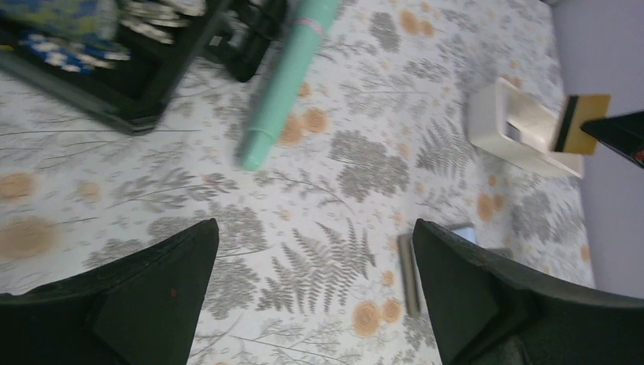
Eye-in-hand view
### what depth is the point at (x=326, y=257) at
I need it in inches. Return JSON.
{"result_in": 14.9}

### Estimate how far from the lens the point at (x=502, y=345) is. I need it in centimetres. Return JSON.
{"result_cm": 7.8}

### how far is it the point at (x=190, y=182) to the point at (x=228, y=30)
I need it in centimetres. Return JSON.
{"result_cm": 14.1}

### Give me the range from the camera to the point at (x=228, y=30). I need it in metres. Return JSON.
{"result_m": 0.303}

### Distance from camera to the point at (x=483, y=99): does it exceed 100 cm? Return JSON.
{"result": false}

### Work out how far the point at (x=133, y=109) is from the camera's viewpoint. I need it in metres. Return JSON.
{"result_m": 0.249}

